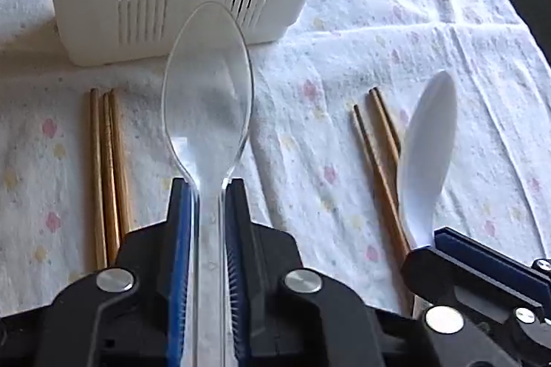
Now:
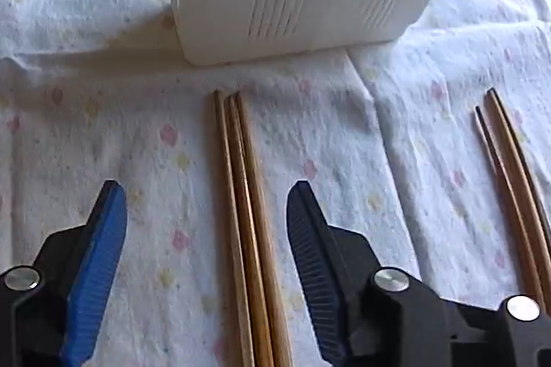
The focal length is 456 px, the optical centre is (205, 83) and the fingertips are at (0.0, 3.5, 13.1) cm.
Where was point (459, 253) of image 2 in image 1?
[324, 246]
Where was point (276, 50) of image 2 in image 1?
[150, 52]
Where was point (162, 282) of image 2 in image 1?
[36, 258]
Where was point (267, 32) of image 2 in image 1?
[136, 36]
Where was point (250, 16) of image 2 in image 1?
[117, 22]
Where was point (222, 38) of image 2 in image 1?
[97, 42]
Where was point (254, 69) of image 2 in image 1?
[130, 69]
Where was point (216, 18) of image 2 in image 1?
[87, 25]
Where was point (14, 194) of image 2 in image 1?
out of view
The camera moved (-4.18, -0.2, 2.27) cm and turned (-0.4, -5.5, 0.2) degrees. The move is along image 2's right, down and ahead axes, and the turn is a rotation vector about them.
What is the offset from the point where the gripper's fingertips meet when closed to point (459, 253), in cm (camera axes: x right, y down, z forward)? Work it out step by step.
In image 1: (324, 246)
Lens distortion: too large to triangulate
Depth ≈ 18.4 cm
Right of the camera ≈ 12.3 cm
Down from the camera ≈ 8.2 cm
From the fingertips = (right, down, depth) - fingertips = (12.3, 8.2, 18.4) - (0.0, 3.5, 13.1) = (12.3, 4.7, 5.3) cm
Would closing now pinch that exact spot? no
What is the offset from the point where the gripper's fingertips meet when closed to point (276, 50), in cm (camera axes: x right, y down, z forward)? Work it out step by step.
In image 1: (150, 52)
Lens distortion: small
Corrected for the turn = (150, 52) rotated by (0.4, 5.5, -0.2) degrees = (194, 49)
Shift in x = 194 - 276 = -82 px
Pixels from centre = 194 - 205 = -11 px
Depth = (focal length * move right - pixels from centre * move ahead) / shift = (456 * (-4.18) - (-11) * 2.27) / (-82) = (-1906.08 - (-24.97)) / (-82) = -1881.11 / (-82) = 22.9 cm
Right of the camera = (x - centre x) * depth / focal length = (276 - 205) * 22.9 / 456 = 3.6 cm
Down from the camera = (y - centre y) * depth / focal length = (50 - 83) * 22.9 / 456 = -1.7 cm
From the fingertips = (right, down, depth) - fingertips = (3.6, -1.7, 22.9) - (0.0, 3.5, 13.1) = (3.6, -5.2, 9.8) cm
Would closing now pinch that exact spot? no
